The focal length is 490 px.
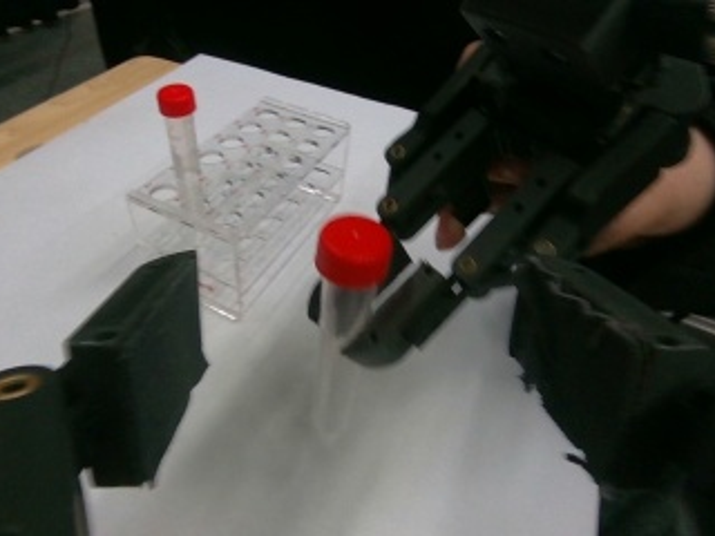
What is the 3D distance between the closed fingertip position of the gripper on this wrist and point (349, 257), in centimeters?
2.0

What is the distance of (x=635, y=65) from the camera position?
0.143m

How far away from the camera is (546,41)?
0.139 m

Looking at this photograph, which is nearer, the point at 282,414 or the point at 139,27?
the point at 282,414

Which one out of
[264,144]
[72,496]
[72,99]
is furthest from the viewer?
[72,99]

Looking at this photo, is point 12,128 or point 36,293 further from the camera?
point 12,128

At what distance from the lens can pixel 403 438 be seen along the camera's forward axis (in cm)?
27.2

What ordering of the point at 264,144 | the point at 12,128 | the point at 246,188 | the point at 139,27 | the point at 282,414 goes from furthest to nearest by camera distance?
the point at 139,27
the point at 12,128
the point at 264,144
the point at 246,188
the point at 282,414

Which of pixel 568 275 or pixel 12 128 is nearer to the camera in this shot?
pixel 568 275

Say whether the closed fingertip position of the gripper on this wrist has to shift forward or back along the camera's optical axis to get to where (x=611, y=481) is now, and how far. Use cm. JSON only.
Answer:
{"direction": "back", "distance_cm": 4.2}

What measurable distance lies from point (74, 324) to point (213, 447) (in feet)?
0.417

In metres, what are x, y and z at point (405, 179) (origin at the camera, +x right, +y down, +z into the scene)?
(0.017, -0.032, 0.178)

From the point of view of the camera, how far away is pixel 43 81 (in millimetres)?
1732

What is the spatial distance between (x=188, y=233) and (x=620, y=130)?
0.812 feet

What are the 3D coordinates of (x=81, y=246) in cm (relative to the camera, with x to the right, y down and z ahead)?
(-20.7, -1.6, 34.5)

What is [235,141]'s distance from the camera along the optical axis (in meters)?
0.344

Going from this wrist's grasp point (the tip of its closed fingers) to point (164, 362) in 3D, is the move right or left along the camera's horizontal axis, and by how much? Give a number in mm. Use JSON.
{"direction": "left", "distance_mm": 31}

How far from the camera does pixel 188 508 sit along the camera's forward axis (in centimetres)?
23.1

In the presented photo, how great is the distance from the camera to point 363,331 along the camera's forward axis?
15.4 centimetres

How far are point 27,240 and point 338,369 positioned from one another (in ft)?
0.997

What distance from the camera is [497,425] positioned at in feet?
0.935

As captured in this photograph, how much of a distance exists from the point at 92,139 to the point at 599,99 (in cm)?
44.3

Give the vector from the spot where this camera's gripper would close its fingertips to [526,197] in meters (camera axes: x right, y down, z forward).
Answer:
(0.052, -0.029, 0.040)

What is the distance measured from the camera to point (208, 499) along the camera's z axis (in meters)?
0.235

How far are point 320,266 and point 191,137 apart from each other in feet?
0.606

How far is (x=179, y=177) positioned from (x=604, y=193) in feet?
0.791

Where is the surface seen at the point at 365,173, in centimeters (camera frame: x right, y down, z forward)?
(0.6, -8.8, 45.3)
